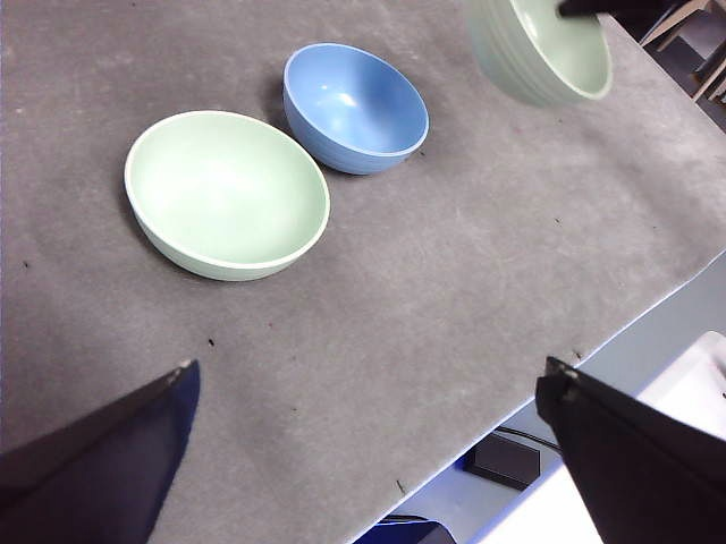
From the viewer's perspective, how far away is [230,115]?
38.7 centimetres

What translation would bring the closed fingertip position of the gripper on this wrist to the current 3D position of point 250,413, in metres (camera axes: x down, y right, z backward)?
(0.064, -0.079, -0.202)

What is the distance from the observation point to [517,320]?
469 mm

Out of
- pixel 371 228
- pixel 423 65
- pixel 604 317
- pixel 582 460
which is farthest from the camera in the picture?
pixel 423 65

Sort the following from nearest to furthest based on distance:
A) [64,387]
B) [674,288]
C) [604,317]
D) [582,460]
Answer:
[582,460] → [64,387] → [604,317] → [674,288]

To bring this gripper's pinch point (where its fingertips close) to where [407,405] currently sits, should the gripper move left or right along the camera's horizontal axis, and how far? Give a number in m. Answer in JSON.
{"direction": "right", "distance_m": 0.027}

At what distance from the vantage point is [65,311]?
0.325m

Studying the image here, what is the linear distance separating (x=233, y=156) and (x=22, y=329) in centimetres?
18.7

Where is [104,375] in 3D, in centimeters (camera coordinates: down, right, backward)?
(6.3, -16.2, -31.4)

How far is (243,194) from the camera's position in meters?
0.411

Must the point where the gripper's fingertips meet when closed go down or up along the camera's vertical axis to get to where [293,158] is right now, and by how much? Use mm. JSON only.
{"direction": "up", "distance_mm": 117}

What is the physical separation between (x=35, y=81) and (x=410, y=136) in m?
0.310

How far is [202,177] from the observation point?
400 millimetres

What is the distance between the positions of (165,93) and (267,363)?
262 millimetres

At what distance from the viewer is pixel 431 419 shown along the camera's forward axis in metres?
0.382

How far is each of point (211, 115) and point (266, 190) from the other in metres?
0.068

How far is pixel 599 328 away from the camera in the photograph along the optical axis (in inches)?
19.84

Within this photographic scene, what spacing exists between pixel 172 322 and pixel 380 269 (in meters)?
0.173

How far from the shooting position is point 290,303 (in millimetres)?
390

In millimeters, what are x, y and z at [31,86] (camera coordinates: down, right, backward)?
(-145, -265, -402)

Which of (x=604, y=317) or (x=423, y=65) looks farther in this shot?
(x=423, y=65)

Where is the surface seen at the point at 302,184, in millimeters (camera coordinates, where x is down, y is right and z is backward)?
(-69, -54, -402)

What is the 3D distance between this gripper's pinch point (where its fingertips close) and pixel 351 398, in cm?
24.3

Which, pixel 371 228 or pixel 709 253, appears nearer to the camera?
pixel 371 228

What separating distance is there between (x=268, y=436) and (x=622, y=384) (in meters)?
0.333

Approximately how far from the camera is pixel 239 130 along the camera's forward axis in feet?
1.297
